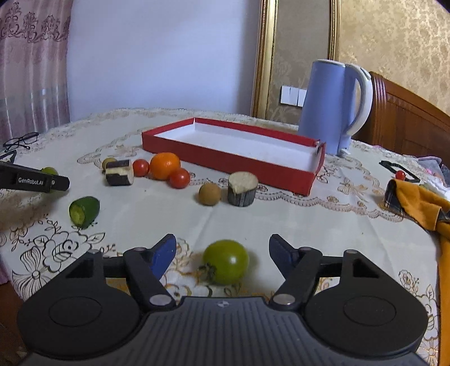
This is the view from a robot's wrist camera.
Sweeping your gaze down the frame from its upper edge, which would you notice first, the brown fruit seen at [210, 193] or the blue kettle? the blue kettle
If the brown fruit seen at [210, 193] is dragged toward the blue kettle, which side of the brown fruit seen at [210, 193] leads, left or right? right
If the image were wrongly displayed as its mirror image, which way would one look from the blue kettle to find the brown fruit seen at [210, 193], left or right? right
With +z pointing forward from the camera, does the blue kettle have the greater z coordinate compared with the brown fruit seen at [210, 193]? yes
